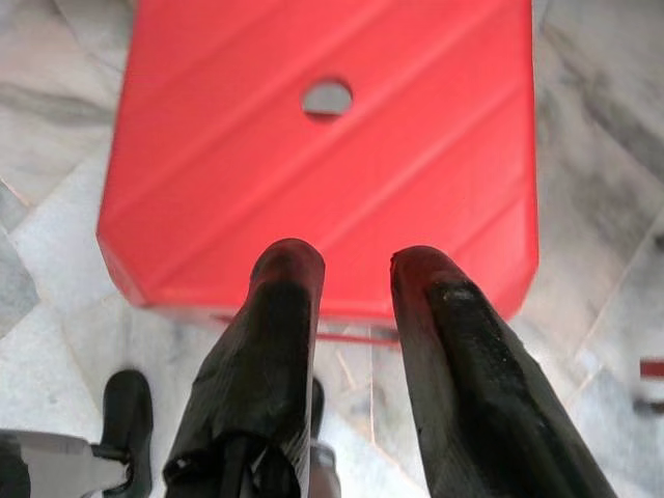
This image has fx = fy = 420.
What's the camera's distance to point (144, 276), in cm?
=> 24.3
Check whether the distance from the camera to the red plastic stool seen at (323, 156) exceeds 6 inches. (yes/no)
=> Yes
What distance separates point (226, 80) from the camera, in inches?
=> 10.3
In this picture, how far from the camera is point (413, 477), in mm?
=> 614
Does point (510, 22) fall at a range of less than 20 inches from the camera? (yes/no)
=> Yes
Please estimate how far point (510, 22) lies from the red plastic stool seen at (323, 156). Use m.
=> 0.152
